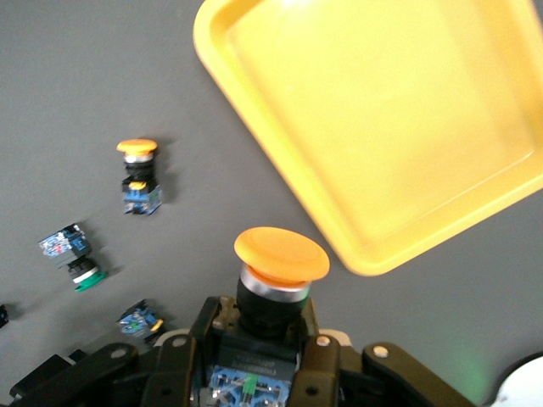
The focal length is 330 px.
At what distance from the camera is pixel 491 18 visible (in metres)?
0.309

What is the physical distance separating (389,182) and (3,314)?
54.1 centimetres

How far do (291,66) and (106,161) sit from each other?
233 millimetres

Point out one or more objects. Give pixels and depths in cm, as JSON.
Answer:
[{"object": "orange-capped button", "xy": [280, 255], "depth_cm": 13.7}]

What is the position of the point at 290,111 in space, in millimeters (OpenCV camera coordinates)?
(18, -98, 346)

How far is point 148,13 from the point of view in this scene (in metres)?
0.321

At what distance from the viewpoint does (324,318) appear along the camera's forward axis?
17.29 inches

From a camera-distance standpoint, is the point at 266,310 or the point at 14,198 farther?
the point at 14,198

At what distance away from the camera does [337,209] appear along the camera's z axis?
1.244ft

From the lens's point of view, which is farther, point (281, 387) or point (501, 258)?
point (501, 258)

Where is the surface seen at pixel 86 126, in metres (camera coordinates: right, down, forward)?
(-0.208, -0.087, 0.362)

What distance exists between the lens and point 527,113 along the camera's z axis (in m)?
0.339

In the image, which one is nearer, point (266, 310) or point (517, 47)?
point (266, 310)

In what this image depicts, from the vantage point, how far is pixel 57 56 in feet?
1.108

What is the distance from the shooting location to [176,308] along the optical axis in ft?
1.449

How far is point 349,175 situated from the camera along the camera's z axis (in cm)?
36.8

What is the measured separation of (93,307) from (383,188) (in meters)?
0.410

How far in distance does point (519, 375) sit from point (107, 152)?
591 mm
